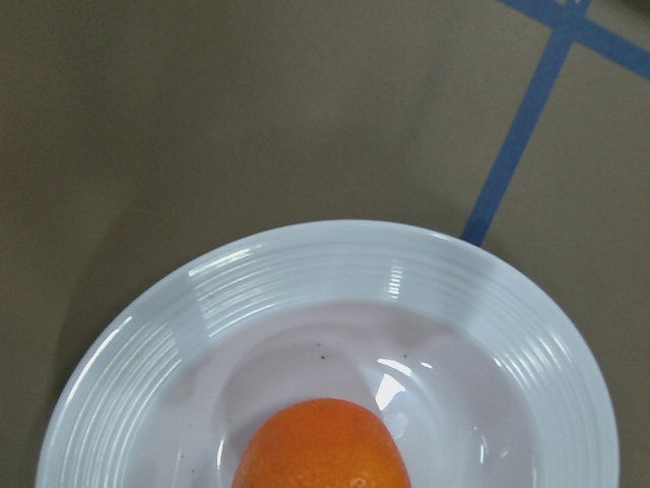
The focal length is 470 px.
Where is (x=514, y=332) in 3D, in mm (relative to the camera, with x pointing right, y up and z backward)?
(69, -31, -171)

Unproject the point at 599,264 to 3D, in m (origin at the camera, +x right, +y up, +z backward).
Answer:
(0.120, -0.008, -0.207)

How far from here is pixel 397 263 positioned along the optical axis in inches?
6.43

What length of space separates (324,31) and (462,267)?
0.103m

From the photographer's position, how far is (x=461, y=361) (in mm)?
182

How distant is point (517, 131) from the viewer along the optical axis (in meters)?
0.195

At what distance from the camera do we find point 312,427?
0.173 metres

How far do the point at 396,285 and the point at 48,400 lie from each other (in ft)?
0.486

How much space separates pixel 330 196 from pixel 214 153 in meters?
0.048

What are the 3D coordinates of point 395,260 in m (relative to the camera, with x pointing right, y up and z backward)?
(0.024, -0.005, -0.163)

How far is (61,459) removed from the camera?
6.37 inches

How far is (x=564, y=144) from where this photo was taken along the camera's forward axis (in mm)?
197

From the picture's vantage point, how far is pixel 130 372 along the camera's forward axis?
165 mm

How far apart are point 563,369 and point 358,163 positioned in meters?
0.110

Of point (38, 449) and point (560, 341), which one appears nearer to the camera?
point (560, 341)

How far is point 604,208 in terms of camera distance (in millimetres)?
203

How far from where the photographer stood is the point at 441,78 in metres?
0.188

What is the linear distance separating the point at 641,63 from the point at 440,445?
0.179 meters

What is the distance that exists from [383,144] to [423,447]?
12.6 cm

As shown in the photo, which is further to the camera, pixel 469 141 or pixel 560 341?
pixel 469 141
